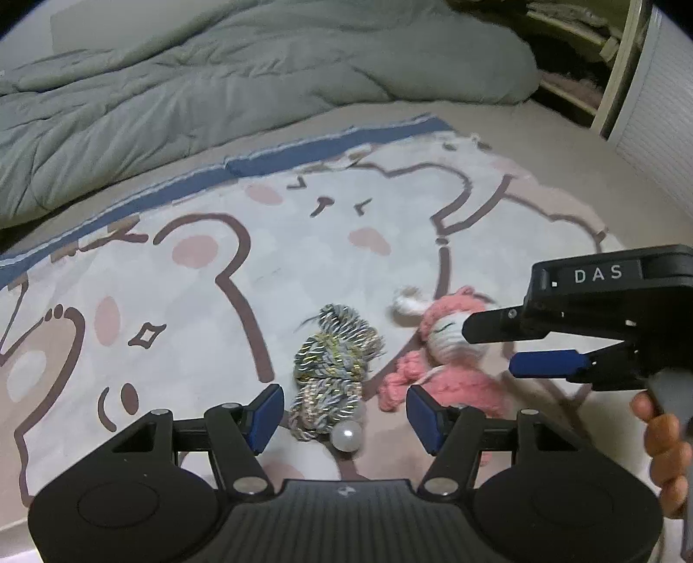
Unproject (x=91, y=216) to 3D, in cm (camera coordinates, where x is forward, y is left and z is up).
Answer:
(32.3, 34.5, 13.6)

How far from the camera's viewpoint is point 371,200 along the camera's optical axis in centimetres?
34.5

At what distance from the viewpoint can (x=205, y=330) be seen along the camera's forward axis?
23.5 centimetres

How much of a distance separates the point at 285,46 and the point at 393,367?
2.030 ft

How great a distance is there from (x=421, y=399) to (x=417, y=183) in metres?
0.325

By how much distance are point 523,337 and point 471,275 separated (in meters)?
0.152

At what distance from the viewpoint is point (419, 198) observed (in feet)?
1.167

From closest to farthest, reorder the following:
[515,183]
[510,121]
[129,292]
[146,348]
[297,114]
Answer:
[146,348] → [129,292] → [515,183] → [297,114] → [510,121]

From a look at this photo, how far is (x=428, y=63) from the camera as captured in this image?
1.899ft

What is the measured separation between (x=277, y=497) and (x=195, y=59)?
0.791m

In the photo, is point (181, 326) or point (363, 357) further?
point (181, 326)

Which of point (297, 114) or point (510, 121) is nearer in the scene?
point (297, 114)

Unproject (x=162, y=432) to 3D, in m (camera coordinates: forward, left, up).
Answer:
(0.079, 0.053, -0.034)

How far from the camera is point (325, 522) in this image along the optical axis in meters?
0.051

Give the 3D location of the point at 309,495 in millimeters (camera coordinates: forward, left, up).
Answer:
(59, 8, -36)

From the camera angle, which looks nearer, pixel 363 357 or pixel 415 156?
pixel 363 357

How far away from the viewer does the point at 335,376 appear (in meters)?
0.197

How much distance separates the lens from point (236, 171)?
1.222 feet

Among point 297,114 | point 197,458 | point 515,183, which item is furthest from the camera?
point 297,114

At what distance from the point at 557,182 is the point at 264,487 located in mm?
627

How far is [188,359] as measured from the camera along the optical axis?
0.219 metres

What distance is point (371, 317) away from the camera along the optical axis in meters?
0.258

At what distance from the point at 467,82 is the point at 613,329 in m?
0.826
